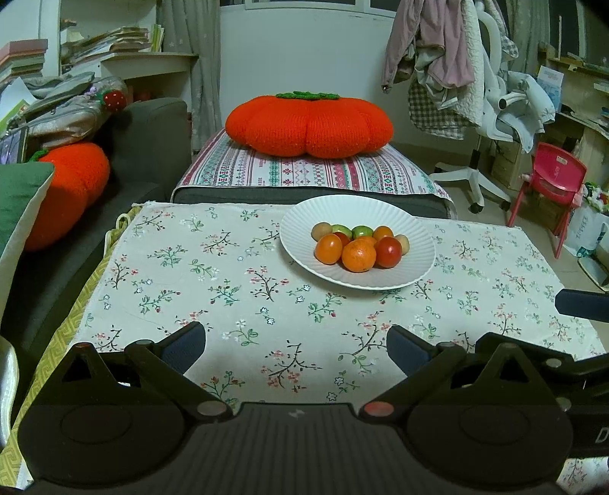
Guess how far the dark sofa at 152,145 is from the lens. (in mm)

509

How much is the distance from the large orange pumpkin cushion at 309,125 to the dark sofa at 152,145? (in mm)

328

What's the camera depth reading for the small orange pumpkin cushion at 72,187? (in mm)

314

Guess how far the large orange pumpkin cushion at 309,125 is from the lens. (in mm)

480

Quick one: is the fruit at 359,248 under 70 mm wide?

yes

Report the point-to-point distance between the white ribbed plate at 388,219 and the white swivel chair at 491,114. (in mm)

1068

